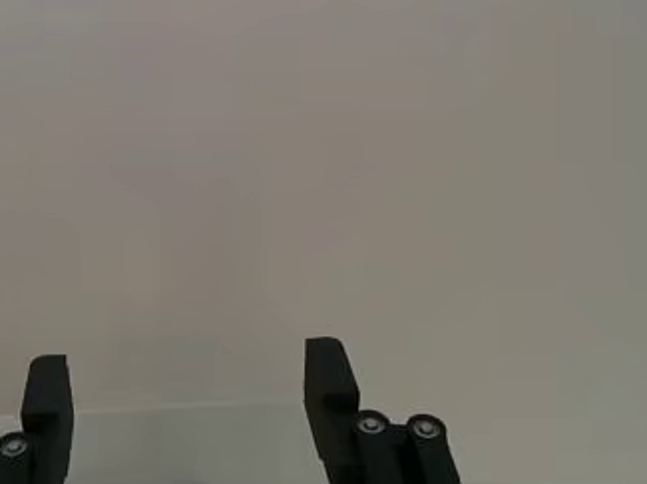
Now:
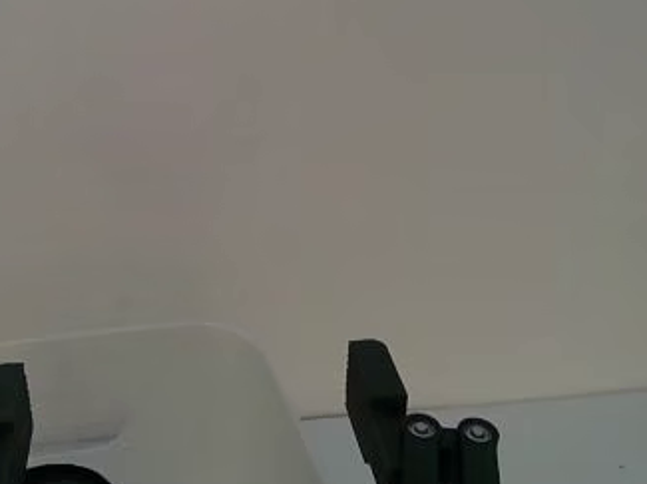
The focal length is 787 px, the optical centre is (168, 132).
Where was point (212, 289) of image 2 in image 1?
[295, 358]
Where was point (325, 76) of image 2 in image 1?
[417, 159]
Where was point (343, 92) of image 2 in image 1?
[434, 175]
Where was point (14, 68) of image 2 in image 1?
[118, 141]
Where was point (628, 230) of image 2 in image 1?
out of view
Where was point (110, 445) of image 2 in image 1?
out of view
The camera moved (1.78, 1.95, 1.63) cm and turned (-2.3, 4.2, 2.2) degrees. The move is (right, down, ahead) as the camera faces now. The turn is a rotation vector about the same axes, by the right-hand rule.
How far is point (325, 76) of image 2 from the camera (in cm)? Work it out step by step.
Same point in image 1: (417, 159)
Lens distortion: small
Without the rotation = (417, 159) rotated by (2.3, -4.2, -2.2) degrees = (355, 119)
Parallax in y = 119 - 76 = 43 px
Pixels from centre = 119 - 132 = -13 px
Depth = (focal length · move down - pixels from centre · move ahead) / parallax = (787 · 1.95 - (-13) · 1.63) / 43 = (1534.65 - (-21.19)) / 43 = 1555.84 / 43 = 36.2 cm
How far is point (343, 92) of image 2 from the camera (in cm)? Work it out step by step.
Same point in image 1: (434, 175)
Lens distortion: small
Without the rotation = (434, 175) rotated by (2.3, -4.2, -2.2) degrees = (372, 134)
Parallax in y = 134 - 92 = 42 px
Pixels from centre = 134 - 132 = 2 px
Depth = (focal length · move down - pixels from centre · move ahead) / parallax = (787 · 1.95 - 2 · 1.63) / 42 = (1534.65 - 3.26) / 42 = 1531.39 / 42 = 36.5 cm
